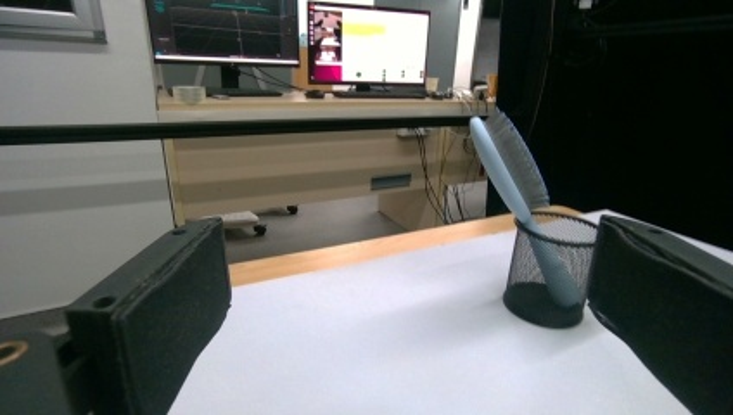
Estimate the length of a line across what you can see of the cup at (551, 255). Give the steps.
True size: about 12.3 cm
Endpoints: (540, 324), (558, 215)
Apparent size = sqrt((558 - 540)^2 + (324 - 215)^2) = 110 px
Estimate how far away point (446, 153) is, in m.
1.828
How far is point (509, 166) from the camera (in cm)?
35.4
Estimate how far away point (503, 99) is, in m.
1.536
